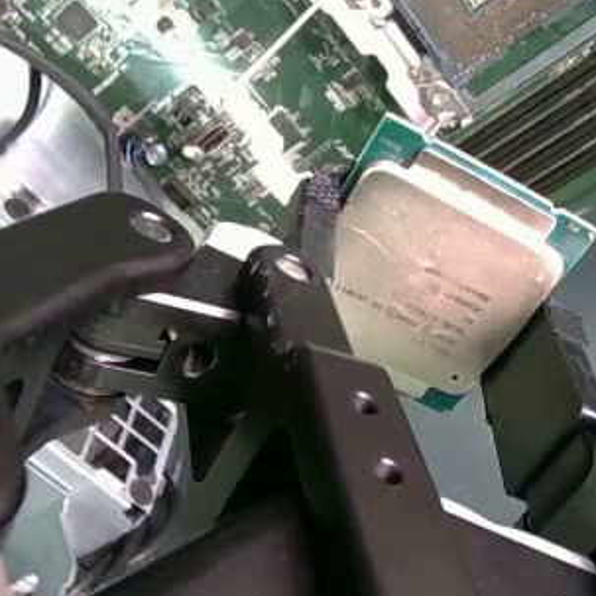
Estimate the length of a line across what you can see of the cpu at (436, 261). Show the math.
Real size ≈ 4.5 cm
Edges: (340, 181), (519, 329)
Apparent size = √((519 - 340)² + (329 - 181)²) = 232 px
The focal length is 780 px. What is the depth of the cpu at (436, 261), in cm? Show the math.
Depth = focal length · real size / apparent size = 780 · 4.5 / 232 = 15.1 cm
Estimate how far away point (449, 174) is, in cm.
14.5
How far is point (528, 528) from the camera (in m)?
0.128
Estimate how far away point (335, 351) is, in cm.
9.8
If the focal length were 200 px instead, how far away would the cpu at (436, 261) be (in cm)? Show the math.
Depth = focal length · real size / apparent size = 200 · 4.5 / 232 = 3.9 cm
